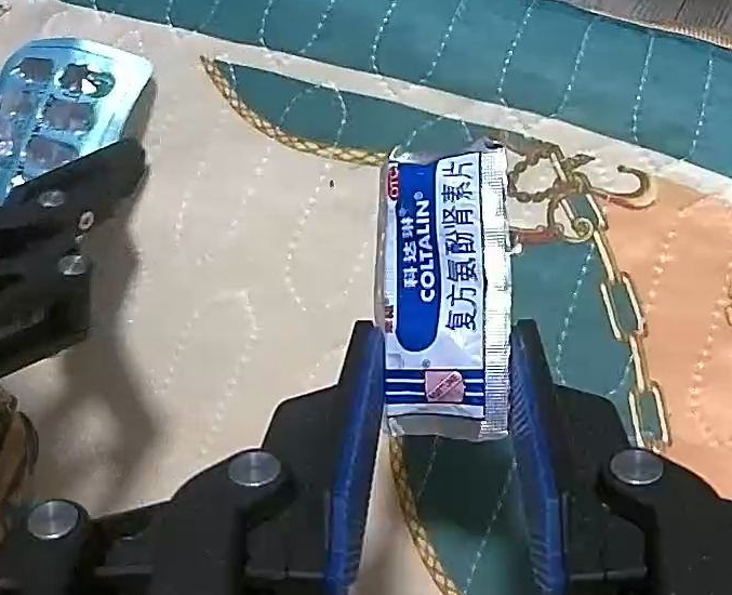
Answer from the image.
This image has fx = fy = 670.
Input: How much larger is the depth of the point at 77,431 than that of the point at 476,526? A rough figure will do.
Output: 3 cm.
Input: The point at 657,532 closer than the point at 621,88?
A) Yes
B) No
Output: A
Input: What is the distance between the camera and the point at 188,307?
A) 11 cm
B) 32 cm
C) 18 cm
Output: C
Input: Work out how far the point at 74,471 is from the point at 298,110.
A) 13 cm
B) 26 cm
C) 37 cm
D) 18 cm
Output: A
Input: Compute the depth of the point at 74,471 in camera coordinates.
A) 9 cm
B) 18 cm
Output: B
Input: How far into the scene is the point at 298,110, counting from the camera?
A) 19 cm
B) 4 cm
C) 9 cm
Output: A
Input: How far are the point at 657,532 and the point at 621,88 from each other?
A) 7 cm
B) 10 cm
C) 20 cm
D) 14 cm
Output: D
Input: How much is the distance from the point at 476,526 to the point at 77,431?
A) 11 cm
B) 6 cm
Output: A
